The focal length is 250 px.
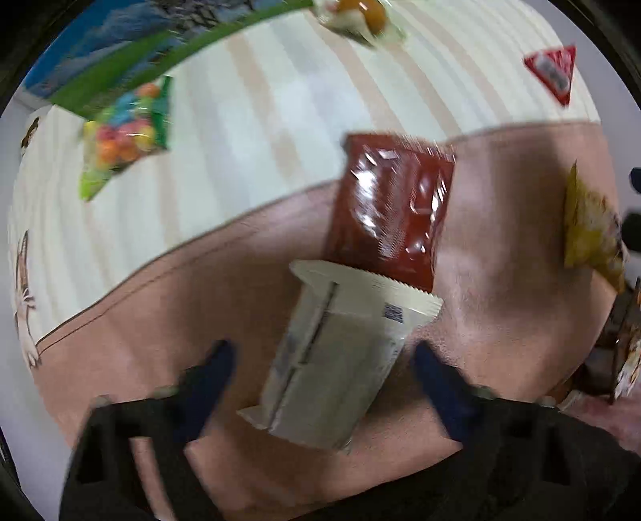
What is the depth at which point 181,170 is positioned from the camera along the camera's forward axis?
0.124 meters

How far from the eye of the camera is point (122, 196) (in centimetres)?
12.7

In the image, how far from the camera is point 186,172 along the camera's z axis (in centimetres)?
12.4

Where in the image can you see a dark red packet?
(390, 208)

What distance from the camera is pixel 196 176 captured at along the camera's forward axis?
0.407 ft

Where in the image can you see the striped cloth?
(280, 120)

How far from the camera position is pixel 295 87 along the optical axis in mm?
122

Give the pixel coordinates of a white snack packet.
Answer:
[340,360]

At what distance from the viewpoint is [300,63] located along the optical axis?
0.122 m

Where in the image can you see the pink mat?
(160, 320)

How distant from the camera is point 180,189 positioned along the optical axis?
12.5cm
